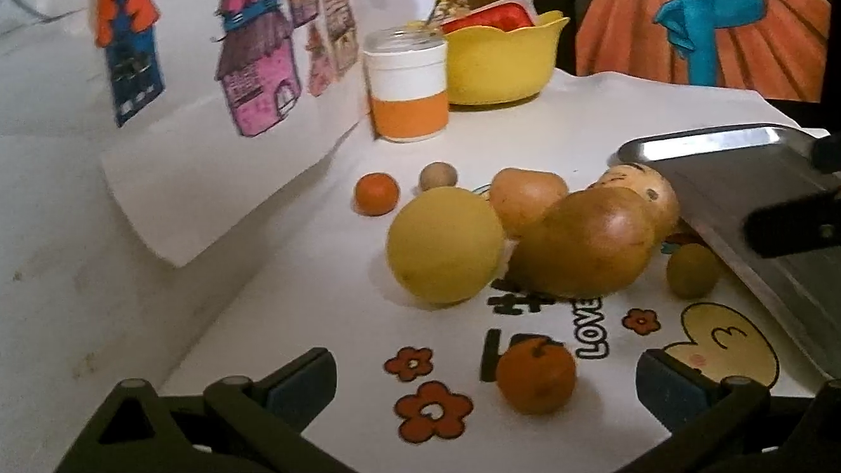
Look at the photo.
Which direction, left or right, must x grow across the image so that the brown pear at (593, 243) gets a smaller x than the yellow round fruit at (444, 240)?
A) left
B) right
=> A) left
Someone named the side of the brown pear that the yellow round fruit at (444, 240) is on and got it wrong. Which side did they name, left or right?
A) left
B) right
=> B) right
